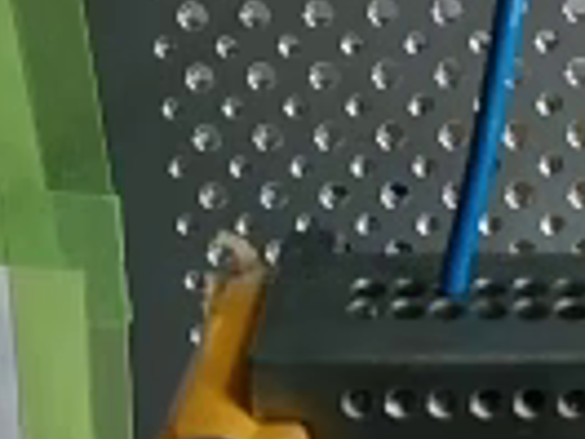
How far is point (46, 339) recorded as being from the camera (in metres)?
0.474

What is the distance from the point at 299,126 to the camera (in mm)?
423

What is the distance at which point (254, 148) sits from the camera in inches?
16.93

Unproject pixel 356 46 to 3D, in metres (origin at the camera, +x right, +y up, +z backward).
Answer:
(0.020, 0.054, -0.412)

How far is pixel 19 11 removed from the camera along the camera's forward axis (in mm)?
430

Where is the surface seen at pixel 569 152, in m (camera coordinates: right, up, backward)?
(0.086, 0.020, -0.407)

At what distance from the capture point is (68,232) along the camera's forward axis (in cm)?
45.7

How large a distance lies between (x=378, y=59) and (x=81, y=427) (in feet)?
0.571

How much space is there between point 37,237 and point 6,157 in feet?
0.095

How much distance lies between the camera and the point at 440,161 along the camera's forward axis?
417 mm

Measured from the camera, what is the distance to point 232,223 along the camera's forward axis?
442 millimetres

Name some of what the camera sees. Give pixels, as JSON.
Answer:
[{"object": "dark connector block", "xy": [489, 330]}]

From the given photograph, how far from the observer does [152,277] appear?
45.6 cm
